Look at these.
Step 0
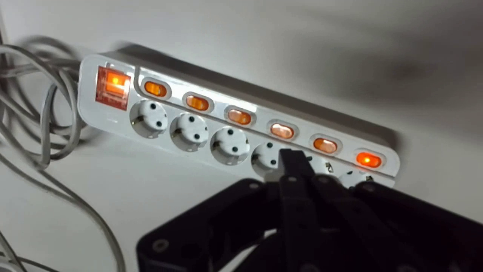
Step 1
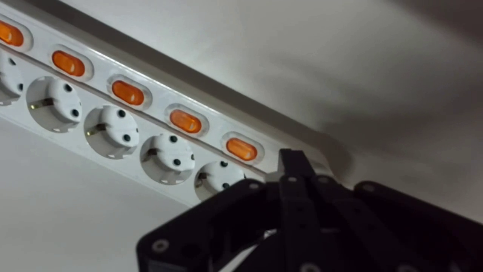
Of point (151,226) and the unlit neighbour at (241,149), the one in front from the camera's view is the unlit neighbour at (241,149).
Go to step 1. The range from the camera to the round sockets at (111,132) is 8.3 inches.
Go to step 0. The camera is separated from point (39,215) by 15.2 inches.
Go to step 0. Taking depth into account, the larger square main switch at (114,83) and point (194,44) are 3.4 inches apart.
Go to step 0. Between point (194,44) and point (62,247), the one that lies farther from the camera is point (62,247).
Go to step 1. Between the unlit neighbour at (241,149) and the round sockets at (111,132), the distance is 4.0 inches.
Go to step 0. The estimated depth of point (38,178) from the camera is 14.3 inches.
